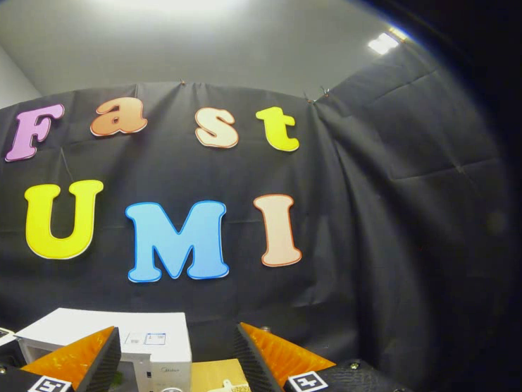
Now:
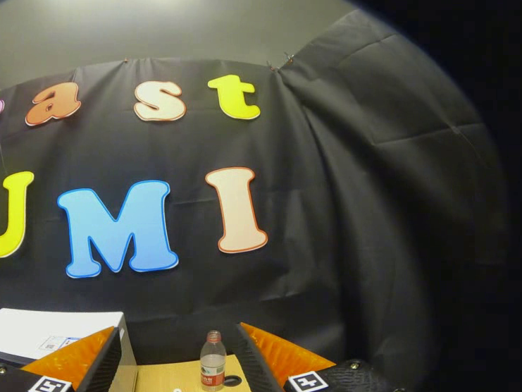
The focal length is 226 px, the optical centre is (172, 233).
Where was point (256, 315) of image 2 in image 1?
[287, 319]
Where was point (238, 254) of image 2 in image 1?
[277, 267]
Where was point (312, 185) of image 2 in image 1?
[338, 211]
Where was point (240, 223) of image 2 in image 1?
[280, 241]
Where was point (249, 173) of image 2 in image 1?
[289, 200]
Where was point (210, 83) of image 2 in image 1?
[257, 114]
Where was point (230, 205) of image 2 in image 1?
[272, 226]
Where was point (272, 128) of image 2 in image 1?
[308, 159]
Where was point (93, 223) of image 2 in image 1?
[158, 234]
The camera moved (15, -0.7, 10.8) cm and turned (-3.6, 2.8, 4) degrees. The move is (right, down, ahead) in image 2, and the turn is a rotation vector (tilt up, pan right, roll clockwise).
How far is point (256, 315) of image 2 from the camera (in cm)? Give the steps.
Same point in image 1: (287, 319)
Lens distortion: too large to triangulate
Depth: about 66.3 cm
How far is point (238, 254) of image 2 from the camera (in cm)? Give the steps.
Same point in image 1: (277, 267)
Lens distortion: too large to triangulate
Depth: about 67.9 cm
